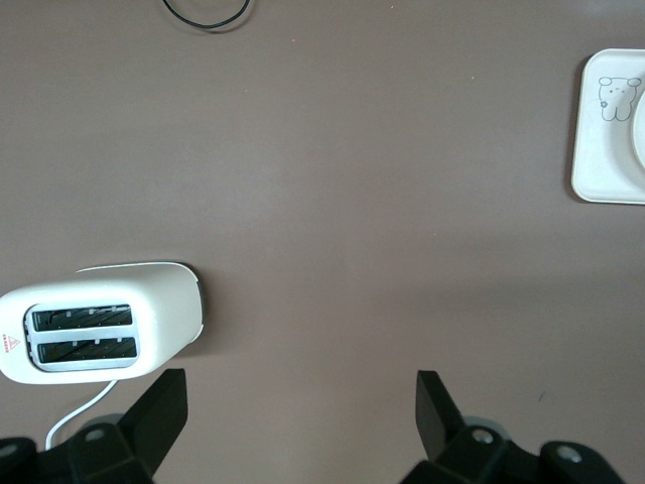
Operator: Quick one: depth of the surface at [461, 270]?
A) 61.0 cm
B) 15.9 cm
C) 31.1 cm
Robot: A
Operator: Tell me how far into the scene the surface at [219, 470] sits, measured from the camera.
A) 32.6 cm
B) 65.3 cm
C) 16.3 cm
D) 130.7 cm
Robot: B
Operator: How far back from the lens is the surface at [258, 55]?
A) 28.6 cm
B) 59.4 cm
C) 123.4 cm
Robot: B
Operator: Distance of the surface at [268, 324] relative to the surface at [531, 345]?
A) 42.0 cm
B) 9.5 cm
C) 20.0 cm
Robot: A
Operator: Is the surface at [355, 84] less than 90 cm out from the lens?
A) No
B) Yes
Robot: B
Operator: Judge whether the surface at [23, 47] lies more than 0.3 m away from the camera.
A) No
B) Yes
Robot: B
